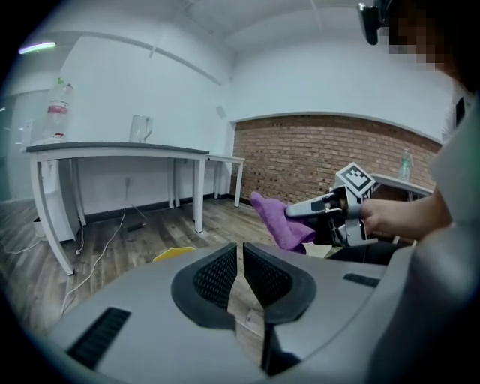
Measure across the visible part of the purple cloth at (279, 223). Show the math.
Real size ≈ 14.7 cm
Edge pixels: (250, 196), (304, 246)
Size in the image = √((304 − 250)² + (246 − 196)²) = 74 px
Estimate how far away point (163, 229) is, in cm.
94.8
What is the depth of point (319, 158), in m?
1.220
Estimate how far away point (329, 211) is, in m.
0.171
